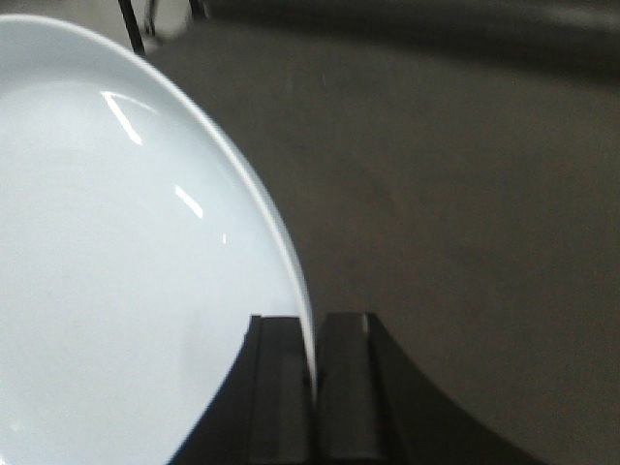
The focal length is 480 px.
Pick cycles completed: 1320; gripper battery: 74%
(1) Which object, the point at (x=152, y=132) or the point at (x=271, y=54), has more distance to the camera?
Solution: The point at (x=271, y=54)
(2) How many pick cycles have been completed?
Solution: 1320 pick cycles have been completed.
(3) I need the actual distance from the white plate at pixel (x=127, y=252) to the point at (x=152, y=132), not the on-screen one.
Solution: Around 1.6 inches
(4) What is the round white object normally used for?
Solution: It is normally used for serving or holding food.
(5) Work out which of the point at (x=432, y=389) and the point at (x=225, y=307) is closer to the camera.
Solution: The point at (x=432, y=389)
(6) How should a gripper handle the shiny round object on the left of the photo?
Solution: Hold it firmly but gently by the rim and set it down softly, as it could chip or slip.
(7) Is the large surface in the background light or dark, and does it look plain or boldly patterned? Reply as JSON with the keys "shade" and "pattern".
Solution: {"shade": "dark", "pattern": "plain"}
